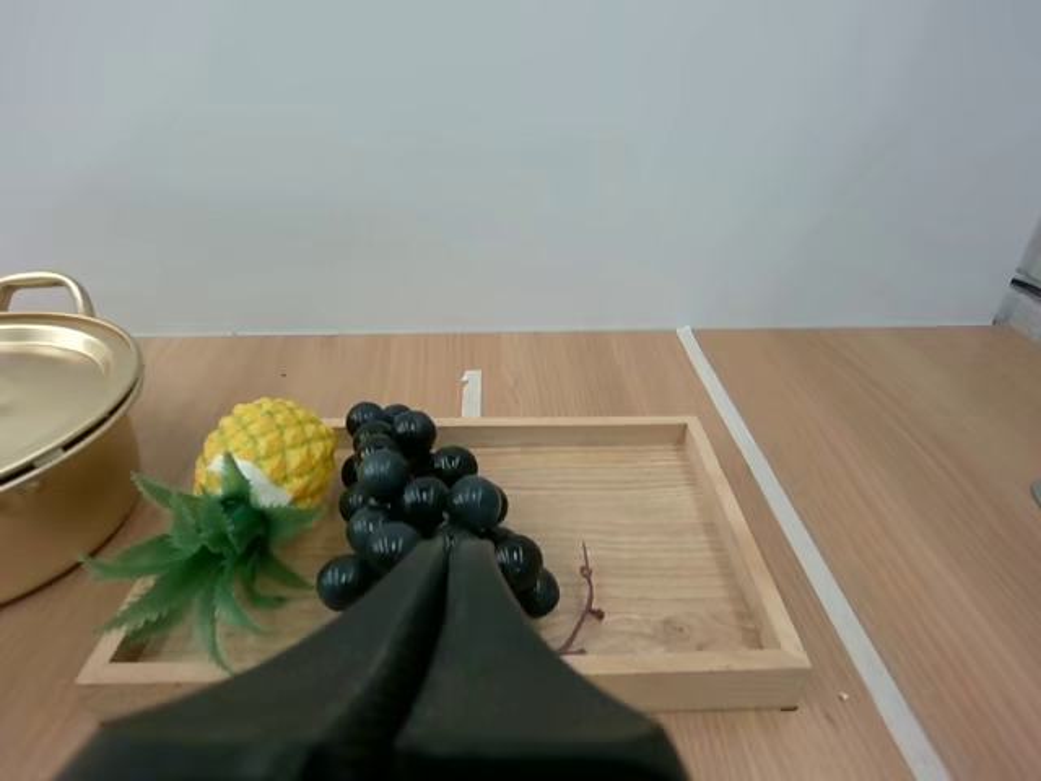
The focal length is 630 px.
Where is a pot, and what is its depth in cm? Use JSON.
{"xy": [70, 366], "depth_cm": 31.0}
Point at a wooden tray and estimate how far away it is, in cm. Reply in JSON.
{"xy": [695, 635], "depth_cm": 25.3}
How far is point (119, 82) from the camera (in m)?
0.384
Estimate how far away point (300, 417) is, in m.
0.290
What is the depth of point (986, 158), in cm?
43.2
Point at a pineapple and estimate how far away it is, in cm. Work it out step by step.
Position in the image: (280, 443)
Edge pixels: (205, 441), (333, 460)
Span in the image = √((333 - 205)² + (460 - 441)²) = 129 px
Real span ≈ 5.4 cm
Depth = focal length × real span / span in the image = 630 × 5.4 / 129 = 26.4 cm
